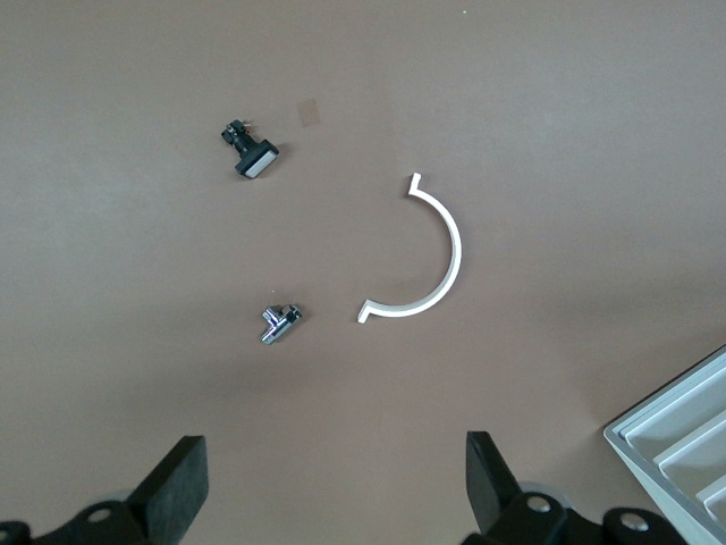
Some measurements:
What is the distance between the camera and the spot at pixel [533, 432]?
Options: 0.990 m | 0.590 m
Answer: 0.590 m
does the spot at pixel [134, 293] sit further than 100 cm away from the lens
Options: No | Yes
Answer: No
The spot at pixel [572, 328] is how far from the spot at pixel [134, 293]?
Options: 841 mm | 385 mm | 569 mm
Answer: 569 mm
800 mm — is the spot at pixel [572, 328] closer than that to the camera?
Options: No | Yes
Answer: Yes
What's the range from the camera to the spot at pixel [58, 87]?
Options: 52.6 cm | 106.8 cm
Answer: 52.6 cm
